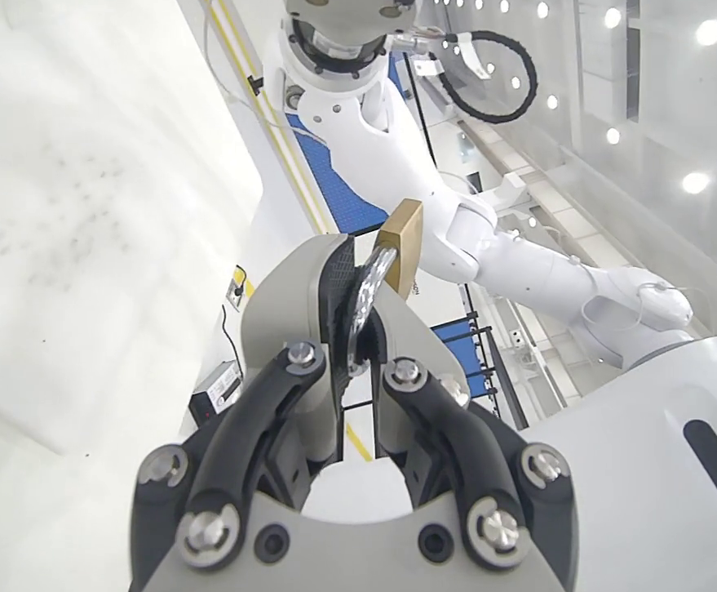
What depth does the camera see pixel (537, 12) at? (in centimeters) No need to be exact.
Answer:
691 centimeters
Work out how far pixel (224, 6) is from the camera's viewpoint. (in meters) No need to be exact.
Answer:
2.60 meters
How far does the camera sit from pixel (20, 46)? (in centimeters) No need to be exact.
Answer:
25 centimeters
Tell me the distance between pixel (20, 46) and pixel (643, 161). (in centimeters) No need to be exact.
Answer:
857 centimeters
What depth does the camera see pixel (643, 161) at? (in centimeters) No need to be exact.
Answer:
658 centimeters
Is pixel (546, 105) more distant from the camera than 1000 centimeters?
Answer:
no
